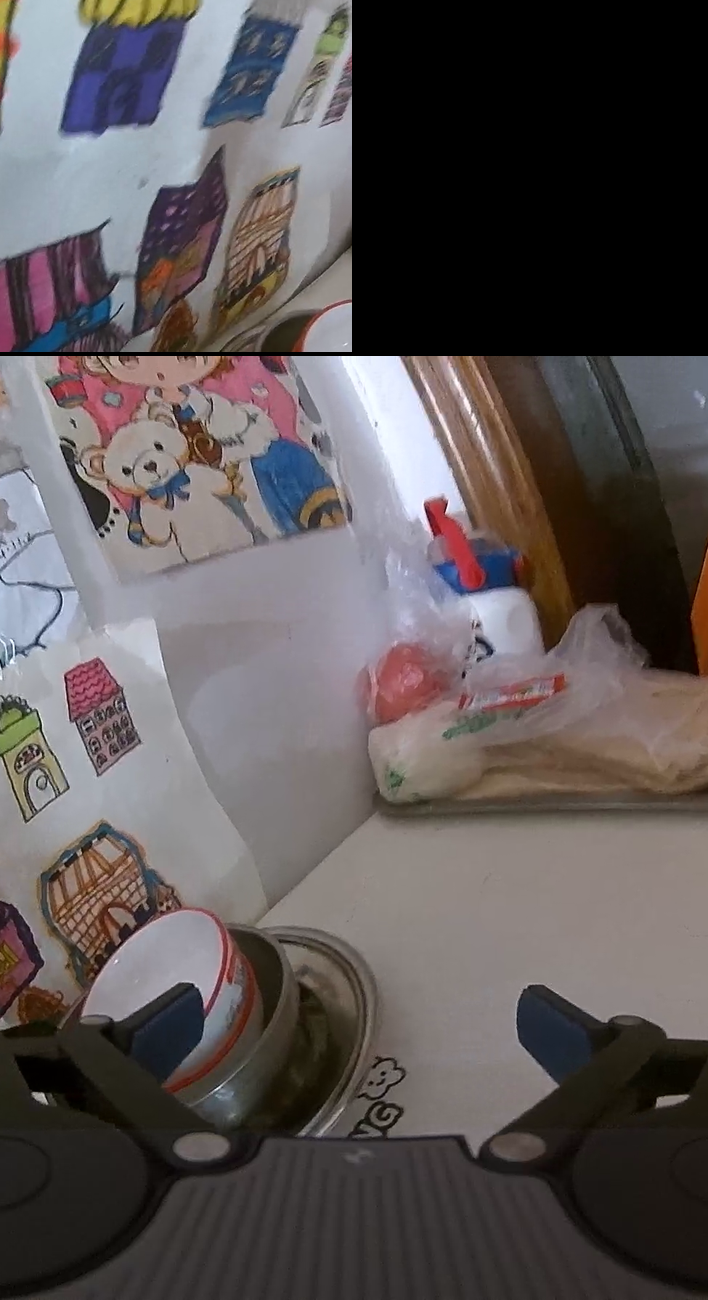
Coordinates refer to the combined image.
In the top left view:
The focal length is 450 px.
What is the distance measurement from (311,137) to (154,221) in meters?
0.131

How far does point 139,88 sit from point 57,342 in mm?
79

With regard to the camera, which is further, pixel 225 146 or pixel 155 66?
pixel 225 146

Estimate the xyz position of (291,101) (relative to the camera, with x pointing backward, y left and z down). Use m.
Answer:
(-0.204, -0.052, -0.036)

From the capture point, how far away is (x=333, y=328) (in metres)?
0.193

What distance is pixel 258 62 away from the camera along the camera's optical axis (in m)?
0.163

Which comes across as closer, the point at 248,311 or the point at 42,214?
the point at 42,214

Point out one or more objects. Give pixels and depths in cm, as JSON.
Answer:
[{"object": "paper drawings", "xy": [176, 263], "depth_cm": 17.0}]

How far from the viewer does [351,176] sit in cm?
35.5

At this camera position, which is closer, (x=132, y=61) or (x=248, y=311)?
(x=132, y=61)

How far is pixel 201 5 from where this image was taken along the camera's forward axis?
121mm

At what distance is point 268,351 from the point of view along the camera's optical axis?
19.0cm

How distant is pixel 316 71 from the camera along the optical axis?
0.681 ft

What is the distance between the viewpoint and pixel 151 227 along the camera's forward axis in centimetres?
14.8

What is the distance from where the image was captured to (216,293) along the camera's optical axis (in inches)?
8.46

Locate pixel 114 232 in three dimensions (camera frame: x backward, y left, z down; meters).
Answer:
(-0.135, 0.018, 0.016)

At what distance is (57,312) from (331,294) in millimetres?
285

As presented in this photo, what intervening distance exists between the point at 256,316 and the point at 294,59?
0.153 metres
